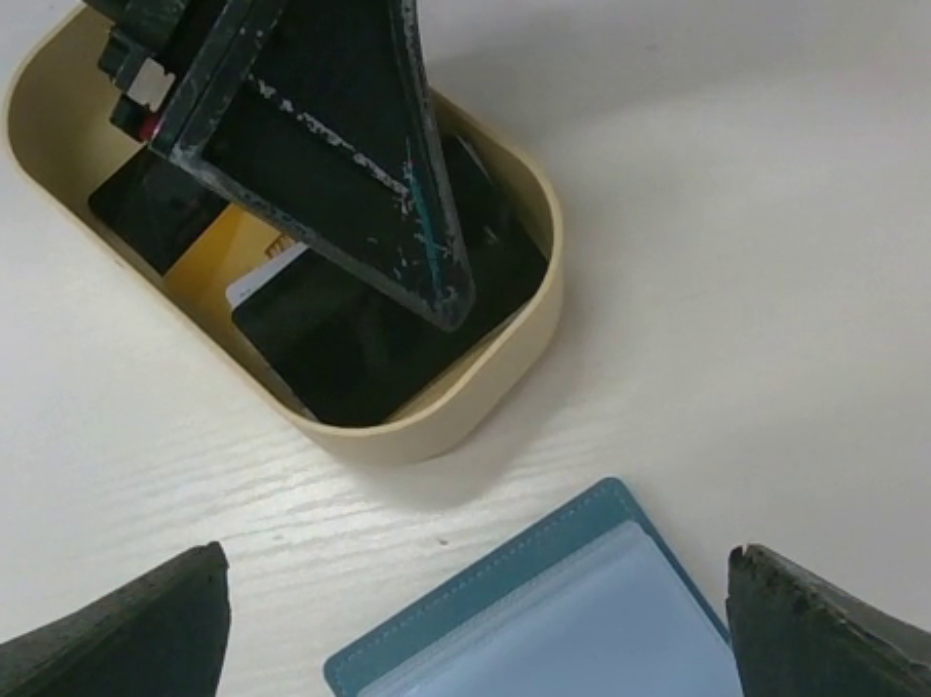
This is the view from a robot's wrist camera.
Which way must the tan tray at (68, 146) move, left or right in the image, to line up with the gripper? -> right
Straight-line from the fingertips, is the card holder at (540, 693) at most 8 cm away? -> no
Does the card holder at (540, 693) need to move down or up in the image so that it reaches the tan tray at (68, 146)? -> up
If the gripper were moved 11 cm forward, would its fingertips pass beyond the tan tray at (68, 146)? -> no
